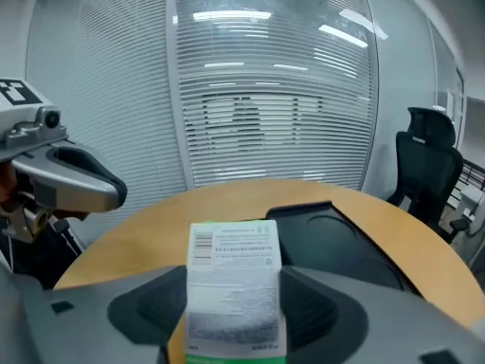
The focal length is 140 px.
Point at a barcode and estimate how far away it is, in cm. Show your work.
Pixel: (202, 241)
Edge pixels: (202, 232), (202, 264)
Size in pixels = 264 - 232 = 32 px
True size: about 2.5 cm
Depth = focal length * true size / size in pixels = 140 * 2.5 / 32 = 10.9 cm
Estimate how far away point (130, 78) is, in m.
0.439
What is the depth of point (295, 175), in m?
0.745
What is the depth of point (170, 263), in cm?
24.5
